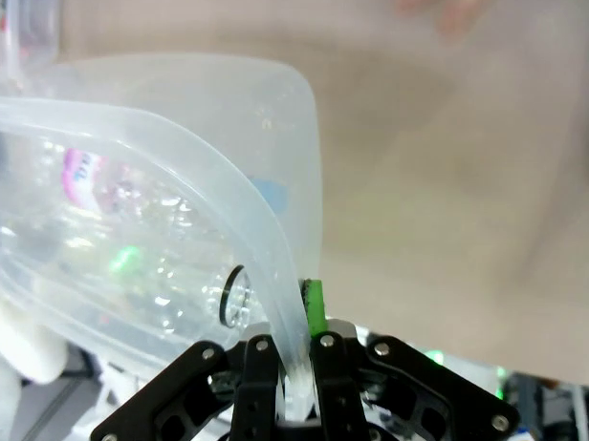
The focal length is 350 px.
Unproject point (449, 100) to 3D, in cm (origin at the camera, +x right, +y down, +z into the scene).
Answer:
(14.0, -10.8, 27.9)

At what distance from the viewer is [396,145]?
31.7 centimetres

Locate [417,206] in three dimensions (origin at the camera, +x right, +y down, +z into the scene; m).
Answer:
(0.126, -0.014, 0.342)

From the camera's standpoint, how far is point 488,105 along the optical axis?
26.8 centimetres

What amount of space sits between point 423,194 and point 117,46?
396mm

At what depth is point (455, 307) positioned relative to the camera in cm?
38.7

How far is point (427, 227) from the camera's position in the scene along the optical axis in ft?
1.143

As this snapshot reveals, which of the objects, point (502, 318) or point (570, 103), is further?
point (502, 318)

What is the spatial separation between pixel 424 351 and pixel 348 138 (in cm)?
31.1

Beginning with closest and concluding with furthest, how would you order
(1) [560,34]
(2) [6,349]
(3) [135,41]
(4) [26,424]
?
1. (1) [560,34]
2. (3) [135,41]
3. (2) [6,349]
4. (4) [26,424]

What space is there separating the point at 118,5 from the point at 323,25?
0.256 metres

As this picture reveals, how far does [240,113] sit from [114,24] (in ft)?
0.749

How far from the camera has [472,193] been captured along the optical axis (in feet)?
1.030

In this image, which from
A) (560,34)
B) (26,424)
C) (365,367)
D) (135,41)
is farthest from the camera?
(26,424)

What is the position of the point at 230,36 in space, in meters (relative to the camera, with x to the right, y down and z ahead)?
(-0.063, -0.184, 0.310)

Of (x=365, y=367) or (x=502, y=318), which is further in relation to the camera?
(x=502, y=318)

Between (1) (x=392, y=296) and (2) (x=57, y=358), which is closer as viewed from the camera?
(1) (x=392, y=296)

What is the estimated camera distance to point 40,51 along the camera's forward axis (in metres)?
0.389

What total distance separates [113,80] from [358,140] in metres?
0.292

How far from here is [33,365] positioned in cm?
46.0

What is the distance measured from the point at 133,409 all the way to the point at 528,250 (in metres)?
0.386

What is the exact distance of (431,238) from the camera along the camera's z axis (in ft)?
1.159

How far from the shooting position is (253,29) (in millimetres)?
300
